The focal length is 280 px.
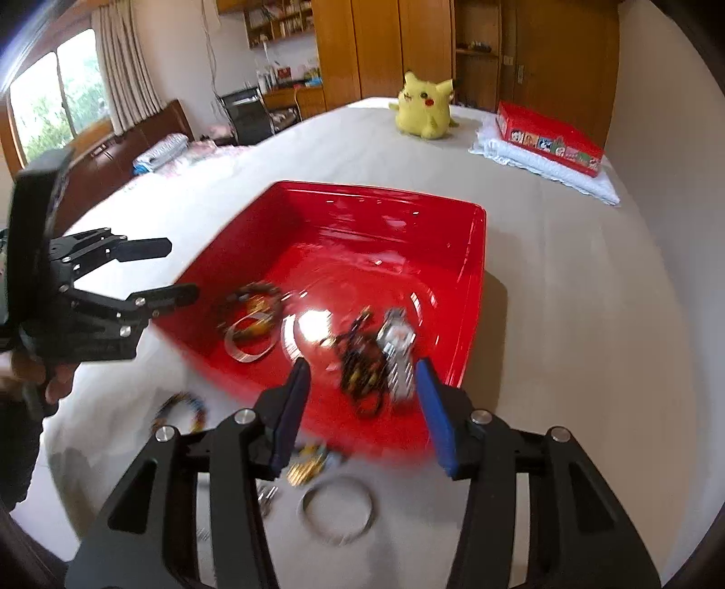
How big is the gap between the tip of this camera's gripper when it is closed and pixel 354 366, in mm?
88

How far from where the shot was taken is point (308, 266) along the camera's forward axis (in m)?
0.30

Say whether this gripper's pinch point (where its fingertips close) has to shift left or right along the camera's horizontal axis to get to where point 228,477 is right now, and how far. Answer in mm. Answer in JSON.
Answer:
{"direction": "left", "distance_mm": 33}

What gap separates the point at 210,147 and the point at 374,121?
1.87 meters

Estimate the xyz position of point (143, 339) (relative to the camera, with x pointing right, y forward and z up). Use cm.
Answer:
(-26.4, 25.3, -5.0)

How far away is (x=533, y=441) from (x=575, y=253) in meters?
0.34

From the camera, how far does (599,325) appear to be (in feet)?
0.72

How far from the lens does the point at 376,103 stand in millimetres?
869

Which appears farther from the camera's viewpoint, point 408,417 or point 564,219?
point 564,219

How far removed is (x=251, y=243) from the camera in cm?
29.6

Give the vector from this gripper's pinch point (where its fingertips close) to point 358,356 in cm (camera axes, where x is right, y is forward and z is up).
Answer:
(-0.5, 8.7, -1.0)

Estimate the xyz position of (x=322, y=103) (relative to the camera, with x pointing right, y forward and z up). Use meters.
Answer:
(-0.364, 1.992, 1.689)

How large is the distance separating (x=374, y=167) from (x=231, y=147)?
1.86 meters

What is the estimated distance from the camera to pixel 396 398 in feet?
0.63

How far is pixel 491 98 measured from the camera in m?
1.57

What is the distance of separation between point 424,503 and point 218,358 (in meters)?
0.22

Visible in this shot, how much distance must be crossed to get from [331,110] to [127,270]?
2.30m

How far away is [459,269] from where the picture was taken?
28.3cm

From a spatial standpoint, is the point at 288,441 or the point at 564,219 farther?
the point at 564,219

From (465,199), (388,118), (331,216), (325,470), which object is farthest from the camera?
(388,118)

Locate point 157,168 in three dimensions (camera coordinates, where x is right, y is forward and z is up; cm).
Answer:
(-158.1, 152.6, 98.8)

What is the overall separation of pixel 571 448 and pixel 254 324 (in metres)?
0.25

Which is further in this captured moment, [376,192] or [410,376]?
[376,192]

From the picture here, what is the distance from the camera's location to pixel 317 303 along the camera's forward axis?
0.27 m

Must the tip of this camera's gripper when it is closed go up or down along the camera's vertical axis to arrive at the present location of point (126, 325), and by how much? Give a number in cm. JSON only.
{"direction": "up", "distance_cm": 2.0}

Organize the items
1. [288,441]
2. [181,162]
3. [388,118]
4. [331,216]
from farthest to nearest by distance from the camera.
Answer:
1. [181,162]
2. [388,118]
3. [331,216]
4. [288,441]

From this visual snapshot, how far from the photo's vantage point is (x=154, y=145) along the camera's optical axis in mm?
1652
